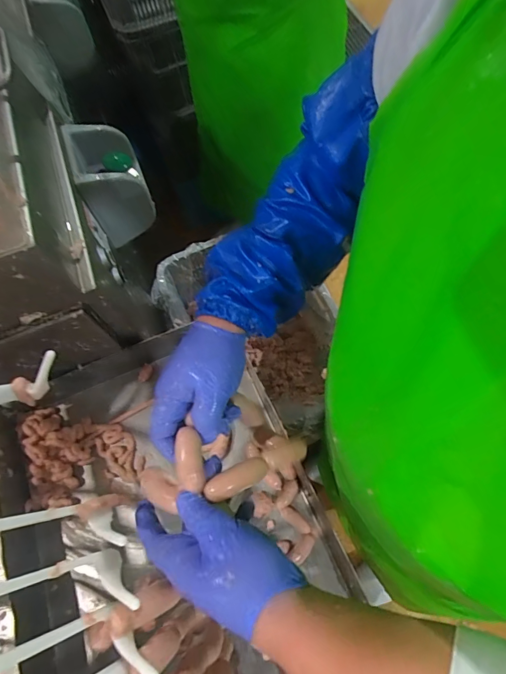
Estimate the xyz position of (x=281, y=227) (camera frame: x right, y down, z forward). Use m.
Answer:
(0.026, -0.099, 0.353)

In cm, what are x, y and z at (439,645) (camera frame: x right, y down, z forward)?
(11.7, 19.3, 24.4)

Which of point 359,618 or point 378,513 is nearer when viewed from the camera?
point 359,618

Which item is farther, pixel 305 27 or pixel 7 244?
pixel 305 27

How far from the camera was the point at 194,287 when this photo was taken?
3.577 feet

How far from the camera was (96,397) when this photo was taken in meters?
0.711

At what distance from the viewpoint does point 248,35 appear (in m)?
0.674

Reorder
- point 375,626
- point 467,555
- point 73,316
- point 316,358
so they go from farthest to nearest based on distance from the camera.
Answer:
point 316,358 > point 73,316 > point 375,626 > point 467,555

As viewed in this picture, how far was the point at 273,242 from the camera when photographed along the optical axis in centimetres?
35.0

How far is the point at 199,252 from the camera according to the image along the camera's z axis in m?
1.005

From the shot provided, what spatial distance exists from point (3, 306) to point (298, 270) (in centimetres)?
36.9

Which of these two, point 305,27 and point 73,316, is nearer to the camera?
point 73,316

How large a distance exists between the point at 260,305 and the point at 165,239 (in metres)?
1.607

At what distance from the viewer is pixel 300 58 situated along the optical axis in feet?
2.460

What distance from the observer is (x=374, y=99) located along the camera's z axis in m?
0.278

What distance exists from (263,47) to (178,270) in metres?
0.522

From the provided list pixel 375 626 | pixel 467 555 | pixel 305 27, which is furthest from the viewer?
pixel 305 27

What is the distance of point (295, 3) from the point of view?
62.2cm

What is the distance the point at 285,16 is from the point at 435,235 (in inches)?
25.28

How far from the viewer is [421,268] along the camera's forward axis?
20.9cm

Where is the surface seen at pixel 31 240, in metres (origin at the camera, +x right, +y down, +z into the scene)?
(-0.240, -0.104, 0.428)

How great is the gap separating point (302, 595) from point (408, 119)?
29.6 centimetres

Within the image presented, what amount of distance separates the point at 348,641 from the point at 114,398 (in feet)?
1.881
